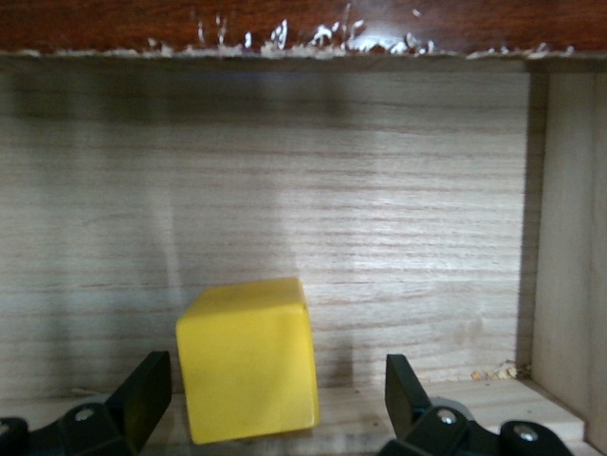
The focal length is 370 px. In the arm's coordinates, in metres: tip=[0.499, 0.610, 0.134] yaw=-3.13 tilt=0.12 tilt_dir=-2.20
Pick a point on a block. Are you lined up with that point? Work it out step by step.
Block: at (245, 332)
Going straight down, the gripper lands at: (281, 363)
Gap right in the picture ≈ -0.014 m
Gap up in the picture ≈ 0.022 m
Picture right, in the arm's axes = (cos(yaw), sin(yaw)) = (cos(-3.13), sin(-3.13)) = (-1.000, -0.012)
Picture up, in the arm's axes = (-sin(yaw), cos(yaw)) = (0.012, -1.000)
Move = gap right × picture right + gap up × picture up = -0.014 × (-1.000, -0.012) + 0.022 × (0.012, -1.000) = (0.014, -0.022) m
New position = tip + move = (0.499, 0.610) + (0.014, -0.022) = (0.513, 0.588) m
Length of the move = √(0.014² + (-0.022)²) = 0.026 m
Lined up (within 0.02 m)? 0.026 ≥ 0.02, so no
